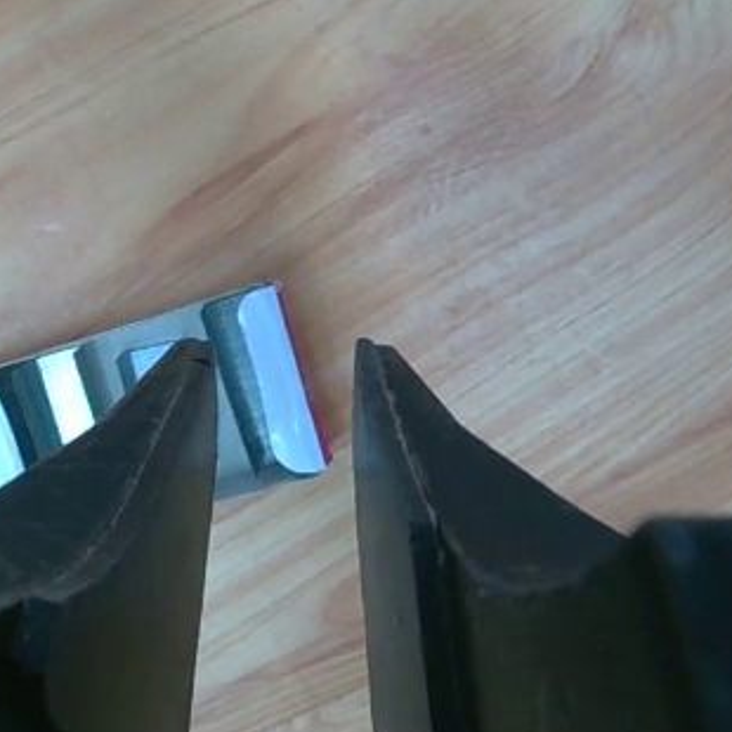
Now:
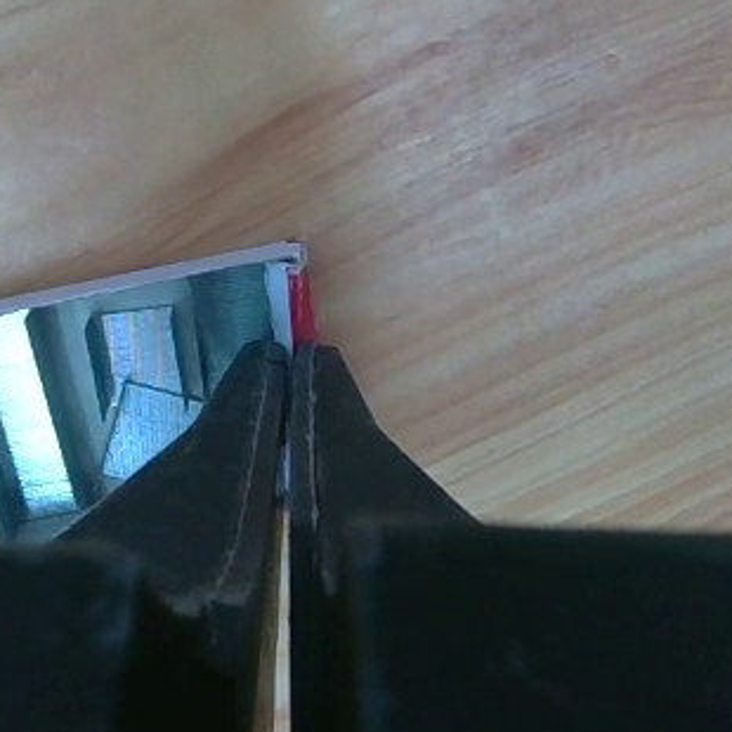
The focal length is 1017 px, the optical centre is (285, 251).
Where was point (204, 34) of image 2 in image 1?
[135, 141]
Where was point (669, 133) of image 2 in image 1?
[474, 175]
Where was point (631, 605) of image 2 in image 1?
on the gripper
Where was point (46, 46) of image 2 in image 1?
[29, 161]
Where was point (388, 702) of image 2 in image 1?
on the gripper
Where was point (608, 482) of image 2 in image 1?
hidden
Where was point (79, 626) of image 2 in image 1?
on the gripper
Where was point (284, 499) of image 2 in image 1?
on the gripper
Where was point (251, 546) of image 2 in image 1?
on the gripper
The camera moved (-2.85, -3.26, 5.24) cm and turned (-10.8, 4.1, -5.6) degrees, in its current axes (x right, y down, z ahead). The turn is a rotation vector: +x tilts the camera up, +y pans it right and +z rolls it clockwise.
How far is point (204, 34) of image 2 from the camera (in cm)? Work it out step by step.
Same point in image 1: (135, 141)
Lens distortion: small
Without the rotation = (135, 141) rotated by (10.8, -4.1, 5.6) degrees = (74, -81)
Disparity in x = 74 - 204 = -130 px
Pixels from centre = 74 - 285 = -211 px
Depth = (focal length * move right - pixels from centre * move ahead) / disparity = (1017 * (-2.85) - (-211) * 5.24) / (-130) = (-2898.45 - (-1105.64)) / (-130) = -1792.81 / (-130) = 13.8 cm
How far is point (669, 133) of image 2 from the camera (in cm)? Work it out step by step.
Same point in image 1: (474, 175)
Lens distortion: small
Without the rotation = (474, 175) rotated by (10.8, -4.1, 5.6) degrees = (420, -5)
Disparity in x = 420 - 669 = -249 px
Pixels from centre = 420 - 285 = 135 px
Depth = (focal length * move right - pixels from centre * move ahead) / disparity = (1017 * (-2.85) - 135 * 5.24) / (-249) = (-2898.45 - 707.4) / (-249) = -3605.85 / (-249) = 14.5 cm
